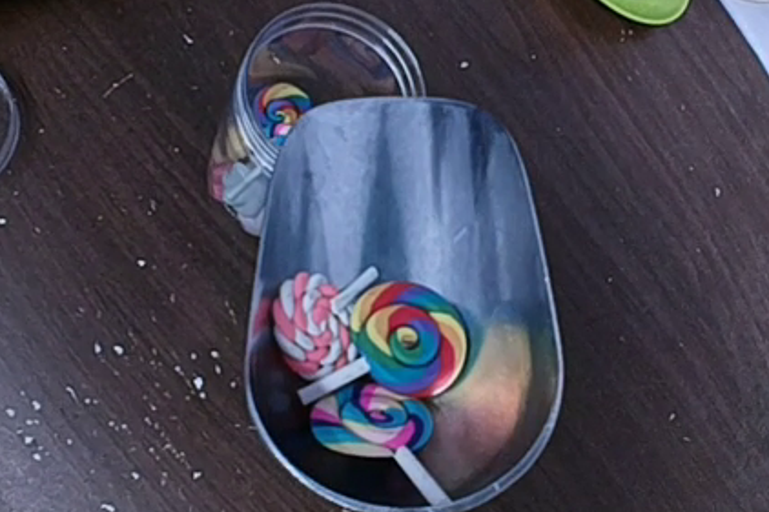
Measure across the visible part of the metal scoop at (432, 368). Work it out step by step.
Physical size ≈ 5.8 cm
Edge pixels: (248, 368), (562, 368)
Apparent size = 562 − 248 = 314 px
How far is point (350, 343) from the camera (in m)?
0.12
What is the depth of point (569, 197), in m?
0.37
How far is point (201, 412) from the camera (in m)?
0.27
